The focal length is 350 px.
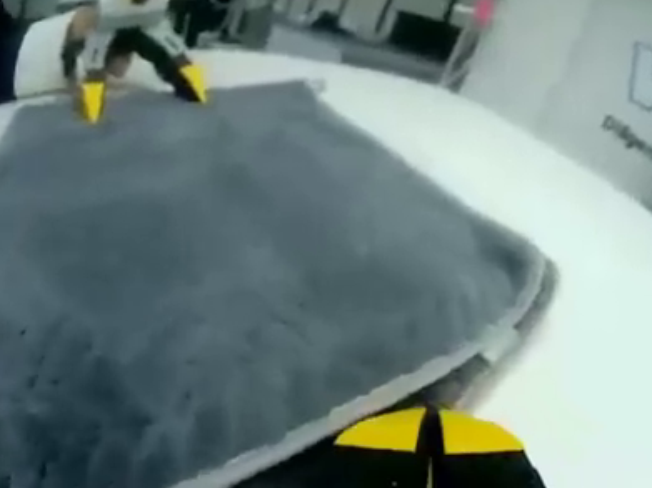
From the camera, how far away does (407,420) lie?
9.1 centimetres

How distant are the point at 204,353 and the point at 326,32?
2.605 meters

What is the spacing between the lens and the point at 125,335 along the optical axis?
10.8 cm

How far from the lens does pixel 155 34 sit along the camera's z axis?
0.296 meters

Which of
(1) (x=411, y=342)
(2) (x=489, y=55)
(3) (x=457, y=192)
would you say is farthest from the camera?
(2) (x=489, y=55)

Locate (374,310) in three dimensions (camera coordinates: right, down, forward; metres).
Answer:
(0.019, 0.027, 0.139)

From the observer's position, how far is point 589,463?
9.9 centimetres

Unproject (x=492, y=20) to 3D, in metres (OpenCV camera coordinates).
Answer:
(1.131, -1.716, 2.059)

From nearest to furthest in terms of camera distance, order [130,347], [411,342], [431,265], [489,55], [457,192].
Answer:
[130,347]
[411,342]
[431,265]
[457,192]
[489,55]

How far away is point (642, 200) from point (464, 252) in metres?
2.438

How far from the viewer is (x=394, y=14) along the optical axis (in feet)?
11.583

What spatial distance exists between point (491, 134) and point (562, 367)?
558mm

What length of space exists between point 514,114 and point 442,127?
86.61 inches

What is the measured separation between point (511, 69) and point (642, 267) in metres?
2.423

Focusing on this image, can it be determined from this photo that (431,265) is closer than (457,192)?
Yes

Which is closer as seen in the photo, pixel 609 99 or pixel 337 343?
pixel 337 343

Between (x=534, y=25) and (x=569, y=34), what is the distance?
26.7 centimetres

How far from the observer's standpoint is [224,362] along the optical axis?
0.108 m

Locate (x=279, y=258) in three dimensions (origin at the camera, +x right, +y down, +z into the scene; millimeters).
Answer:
(-22, 7, 162)

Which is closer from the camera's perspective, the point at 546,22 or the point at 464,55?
the point at 546,22

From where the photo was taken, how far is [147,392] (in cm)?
9.4

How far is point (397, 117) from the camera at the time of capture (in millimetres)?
484

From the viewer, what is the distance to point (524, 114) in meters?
2.144
